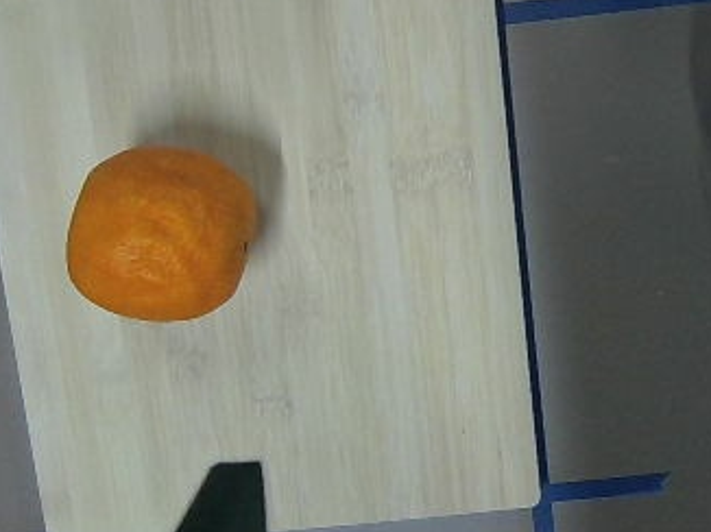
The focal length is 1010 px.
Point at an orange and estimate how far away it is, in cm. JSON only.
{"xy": [160, 232], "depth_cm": 40.2}
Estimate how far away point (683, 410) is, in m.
0.493
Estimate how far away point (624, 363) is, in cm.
49.0
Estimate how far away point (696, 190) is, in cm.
47.7
